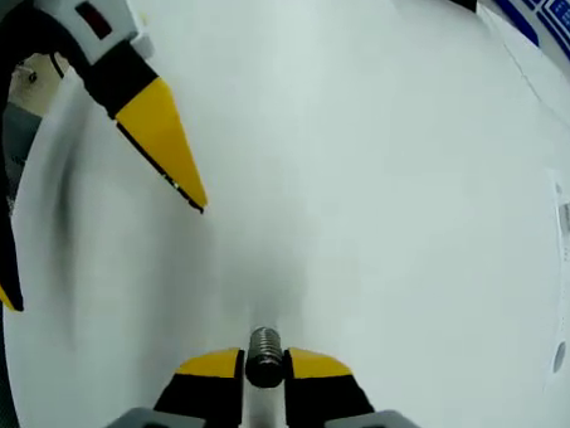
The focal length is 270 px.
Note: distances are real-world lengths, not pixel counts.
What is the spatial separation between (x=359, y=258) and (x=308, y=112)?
10.4 centimetres

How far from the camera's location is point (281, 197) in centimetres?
15.9

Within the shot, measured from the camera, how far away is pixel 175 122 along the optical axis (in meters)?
0.094

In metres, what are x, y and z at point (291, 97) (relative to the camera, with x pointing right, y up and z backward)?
(0.006, 0.084, -0.179)

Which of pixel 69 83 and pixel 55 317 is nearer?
pixel 55 317

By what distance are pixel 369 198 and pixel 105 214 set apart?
17.2 centimetres

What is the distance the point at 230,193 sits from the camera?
15.6cm

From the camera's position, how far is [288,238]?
0.502 ft

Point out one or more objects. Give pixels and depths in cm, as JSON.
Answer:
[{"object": "held spring", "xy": [263, 359], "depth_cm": 9.6}]

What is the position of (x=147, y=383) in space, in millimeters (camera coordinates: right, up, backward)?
(-82, -103, -121)

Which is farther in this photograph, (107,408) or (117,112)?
(107,408)

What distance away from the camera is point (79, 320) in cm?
12.5

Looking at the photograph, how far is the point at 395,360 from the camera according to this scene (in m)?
0.140

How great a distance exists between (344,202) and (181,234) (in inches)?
3.94

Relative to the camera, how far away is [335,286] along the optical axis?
149 millimetres

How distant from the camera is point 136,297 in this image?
5.30 inches

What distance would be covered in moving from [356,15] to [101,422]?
1.404 feet

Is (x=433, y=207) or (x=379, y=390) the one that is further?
(x=433, y=207)
